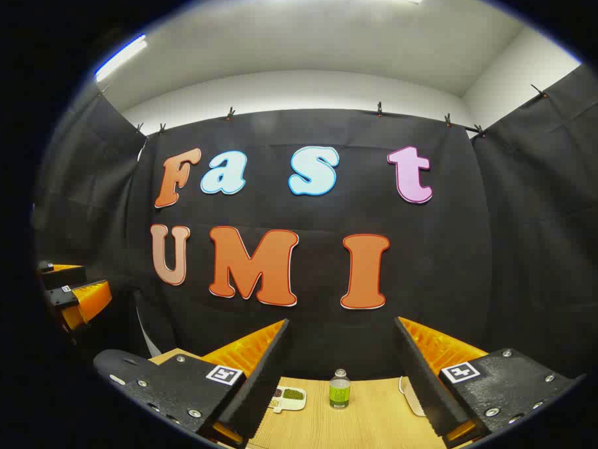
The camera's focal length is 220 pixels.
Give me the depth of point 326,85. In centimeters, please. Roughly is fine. The camera is 160 centimeters from point 326,85.
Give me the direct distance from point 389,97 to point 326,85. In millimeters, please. roughly 620 millimeters
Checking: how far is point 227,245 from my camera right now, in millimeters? The camera is 765 millimeters from point 227,245.
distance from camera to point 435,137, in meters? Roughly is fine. That's 0.80 meters.
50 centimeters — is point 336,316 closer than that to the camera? nope
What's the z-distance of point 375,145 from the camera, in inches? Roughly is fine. I'd say 32 inches.
